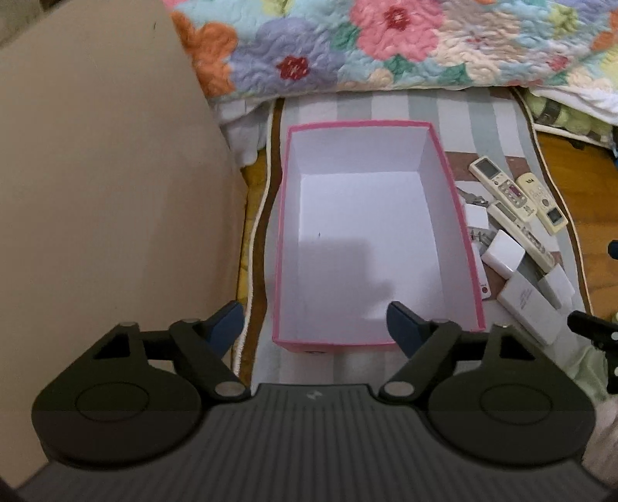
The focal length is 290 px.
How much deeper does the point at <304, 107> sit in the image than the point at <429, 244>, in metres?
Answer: roughly 0.072 m
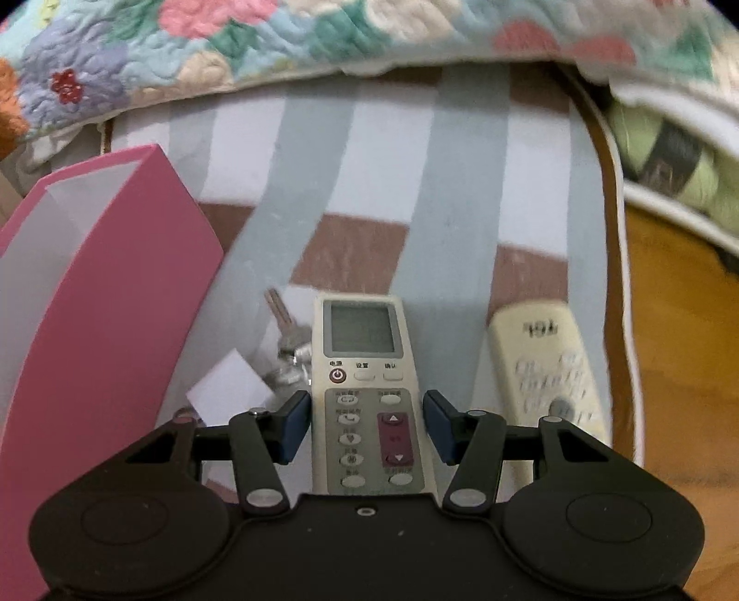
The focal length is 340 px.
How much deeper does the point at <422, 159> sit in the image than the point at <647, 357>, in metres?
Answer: roughly 0.071 m
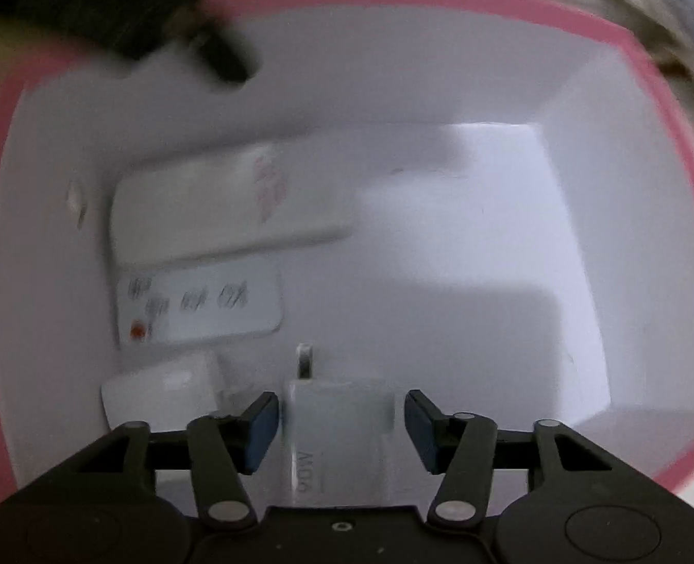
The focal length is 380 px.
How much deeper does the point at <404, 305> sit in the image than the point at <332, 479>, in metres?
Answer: roughly 0.077 m
